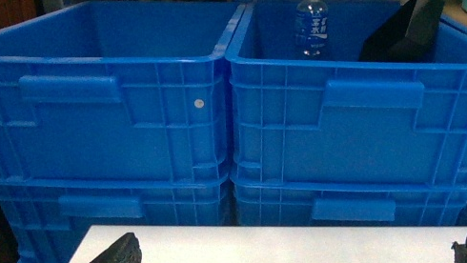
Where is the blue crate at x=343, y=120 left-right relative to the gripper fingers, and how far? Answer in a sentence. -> Measured left/right from the fingertips, the blue crate at x=343, y=120 sits 0.078 meters to the right.
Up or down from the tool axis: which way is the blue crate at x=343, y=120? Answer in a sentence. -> In the gripper's own frame, pointing straight at the blue crate at x=343, y=120 requires the gripper to move down.
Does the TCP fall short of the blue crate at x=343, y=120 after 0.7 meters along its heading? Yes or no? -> no
